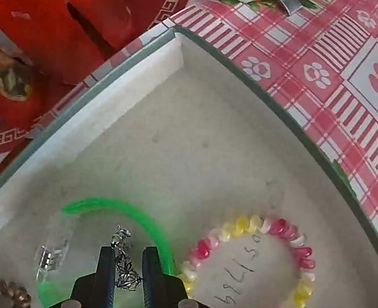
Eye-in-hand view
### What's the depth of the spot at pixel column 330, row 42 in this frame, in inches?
6.1 inches

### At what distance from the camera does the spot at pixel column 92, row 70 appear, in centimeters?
34.7 centimeters

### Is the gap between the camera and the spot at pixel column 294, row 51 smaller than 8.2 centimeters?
nope

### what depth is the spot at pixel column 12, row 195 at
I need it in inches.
4.8 inches

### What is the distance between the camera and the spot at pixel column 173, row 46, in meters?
0.131 meters

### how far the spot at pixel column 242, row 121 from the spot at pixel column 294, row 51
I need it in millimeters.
71 millimeters

